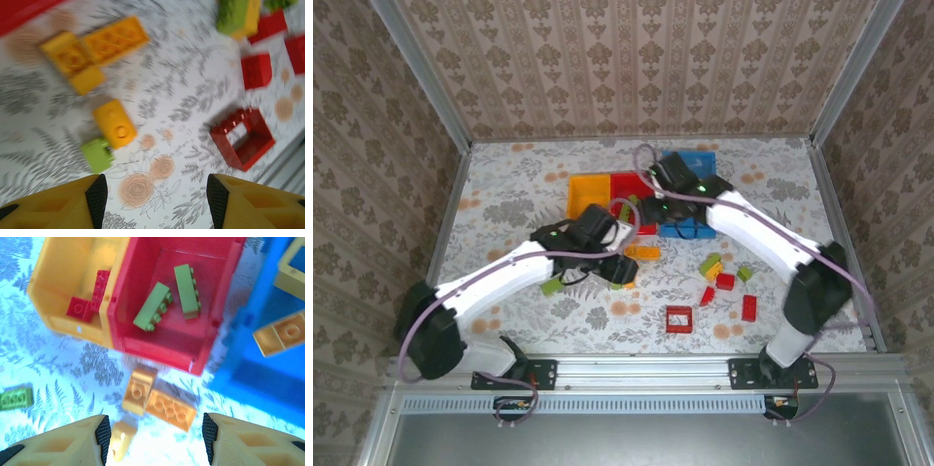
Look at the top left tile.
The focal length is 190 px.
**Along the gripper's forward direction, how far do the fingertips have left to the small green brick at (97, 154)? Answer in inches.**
About 2.9in.

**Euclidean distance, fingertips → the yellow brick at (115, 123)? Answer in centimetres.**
My estimate: 10.3cm.

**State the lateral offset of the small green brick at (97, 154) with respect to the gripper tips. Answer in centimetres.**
5.6cm to the left, more or less.

